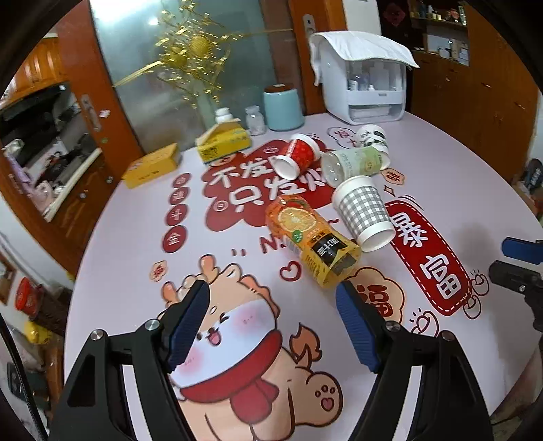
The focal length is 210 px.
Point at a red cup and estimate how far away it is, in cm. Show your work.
Location: (299, 156)
Edge pixels: (286, 147), (306, 169)
Size in pixels = sqrt((306 - 286)**2 + (169 - 147)**2) = 30 px
True size ~ 5.6 cm
Distance from the camera = focal length * true size / size in pixels = 210 * 5.6 / 30 = 39.2 cm
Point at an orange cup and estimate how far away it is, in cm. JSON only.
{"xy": [314, 241], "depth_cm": 22.4}
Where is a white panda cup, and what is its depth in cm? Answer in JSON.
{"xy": [372, 136], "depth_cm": 35.9}
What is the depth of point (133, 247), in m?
0.355
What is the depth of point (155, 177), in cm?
52.7
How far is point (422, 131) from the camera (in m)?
0.484
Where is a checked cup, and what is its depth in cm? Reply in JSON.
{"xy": [365, 212], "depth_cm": 23.9}
